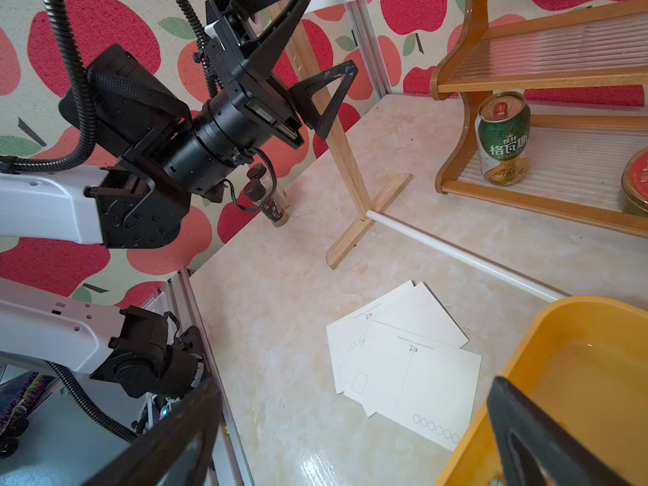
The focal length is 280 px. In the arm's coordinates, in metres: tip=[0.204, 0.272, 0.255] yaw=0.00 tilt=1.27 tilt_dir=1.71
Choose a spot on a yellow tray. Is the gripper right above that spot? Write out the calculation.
Yellow tray: at (638, 383)
Going straight down, the gripper lands at: (445, 470)
Offset right in the image ~ 0.167 m
Offset up in the image ~ 0.056 m
Image right, in the arm's axes = (cos(yaw), sin(yaw)) = (cos(0.00), sin(0.00)) = (1.000, 0.000)
Image up, in the arm's axes = (-sin(yaw), cos(yaw)) = (0.000, 1.000)
Move = offset right * image right + offset up * image up = 0.167 * (1.000, 0.000) + 0.056 * (0.000, 1.000) = (0.167, 0.056) m
Goal = tip + move = (0.204, 0.272) + (0.167, 0.056) = (0.371, 0.328) m
Length of the move = sqrt(0.167**2 + 0.056**2) = 0.176 m
Lined up (within 0.02 m)? 0.176 >= 0.02, so no
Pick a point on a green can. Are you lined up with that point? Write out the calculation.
Green can: at (504, 111)
Going straight down, the gripper lands at: (445, 470)
Offset right in the image ~ 0.158 m
Offset up in the image ~ 0.325 m
Image right, in the arm's axes = (cos(yaw), sin(yaw)) = (cos(0.00), sin(0.00)) = (1.000, 0.000)
Image up, in the arm's axes = (-sin(yaw), cos(yaw)) = (0.000, 1.000)
Move = offset right * image right + offset up * image up = 0.158 * (1.000, 0.000) + 0.325 * (0.000, 1.000) = (0.158, 0.325) m
Goal = tip + move = (0.204, 0.272) + (0.158, 0.325) = (0.362, 0.597) m
Length of the move = sqrt(0.158**2 + 0.325**2) = 0.361 m
Lined up (within 0.02 m)? 0.361 >= 0.02, so no
